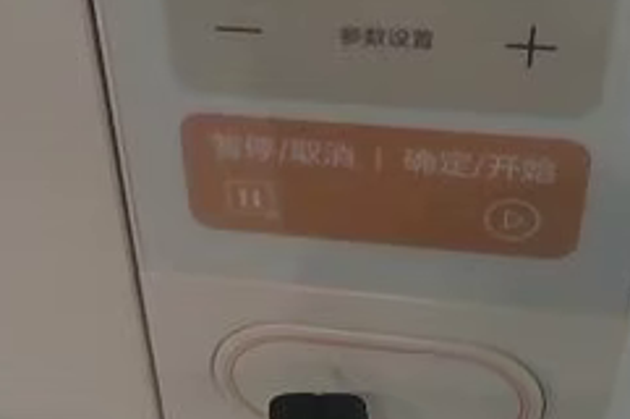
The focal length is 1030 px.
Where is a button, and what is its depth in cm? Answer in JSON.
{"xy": [443, 394], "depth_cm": 18.4}
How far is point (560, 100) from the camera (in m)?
0.14
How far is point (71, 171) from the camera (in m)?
0.17
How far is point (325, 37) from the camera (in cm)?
14.4
